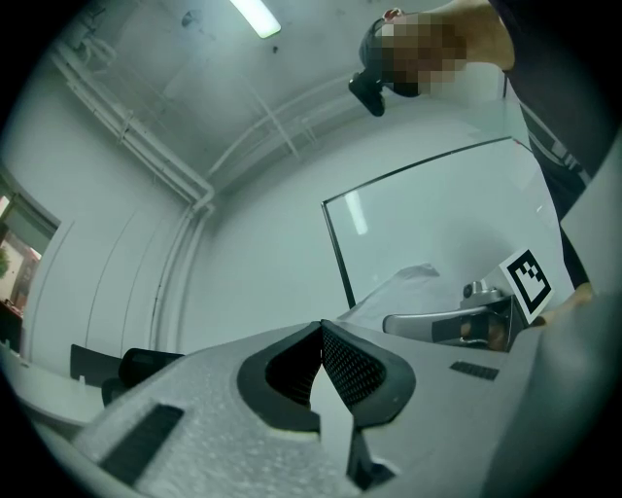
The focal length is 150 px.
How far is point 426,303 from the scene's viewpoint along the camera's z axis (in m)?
0.285

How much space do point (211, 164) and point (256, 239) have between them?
5.684 ft

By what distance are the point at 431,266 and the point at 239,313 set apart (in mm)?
1199

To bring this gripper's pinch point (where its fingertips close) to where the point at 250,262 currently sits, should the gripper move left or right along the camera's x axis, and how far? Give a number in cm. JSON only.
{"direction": "left", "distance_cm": 55.9}

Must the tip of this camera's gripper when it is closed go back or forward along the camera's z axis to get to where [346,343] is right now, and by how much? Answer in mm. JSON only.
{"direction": "back", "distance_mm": 33}

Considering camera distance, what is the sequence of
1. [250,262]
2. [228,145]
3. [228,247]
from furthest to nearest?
[228,145] > [228,247] > [250,262]

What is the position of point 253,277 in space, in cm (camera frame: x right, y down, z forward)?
(-48.3, 23.6, 110.4)

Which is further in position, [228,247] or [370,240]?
[228,247]

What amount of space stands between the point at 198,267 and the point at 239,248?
0.663 m

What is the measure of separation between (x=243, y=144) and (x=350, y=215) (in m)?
2.177

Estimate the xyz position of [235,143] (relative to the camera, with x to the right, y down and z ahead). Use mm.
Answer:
(-977, -1307, 1476)

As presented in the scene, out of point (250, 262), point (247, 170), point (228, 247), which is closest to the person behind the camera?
point (250, 262)

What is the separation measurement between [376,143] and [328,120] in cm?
95.4

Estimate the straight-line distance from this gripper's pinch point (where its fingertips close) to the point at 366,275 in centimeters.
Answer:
32.0

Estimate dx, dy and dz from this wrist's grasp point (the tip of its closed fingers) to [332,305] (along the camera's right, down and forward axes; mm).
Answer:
(93, 258, 646)

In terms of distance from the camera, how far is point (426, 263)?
30.9 cm

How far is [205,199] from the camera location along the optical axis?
149.8 cm

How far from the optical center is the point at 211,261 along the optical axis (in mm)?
1551

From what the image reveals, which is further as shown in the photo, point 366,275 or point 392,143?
point 392,143

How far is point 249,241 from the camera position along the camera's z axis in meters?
1.341

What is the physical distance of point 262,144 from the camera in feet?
5.410

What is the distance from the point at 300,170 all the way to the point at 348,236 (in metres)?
1.360

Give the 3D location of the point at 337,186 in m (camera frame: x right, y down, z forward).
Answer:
(0.193, -0.504, 1.137)

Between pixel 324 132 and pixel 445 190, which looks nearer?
pixel 445 190

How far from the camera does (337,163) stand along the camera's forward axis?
128.5 centimetres

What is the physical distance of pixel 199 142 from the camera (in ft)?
5.029

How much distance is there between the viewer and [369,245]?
43.3 centimetres
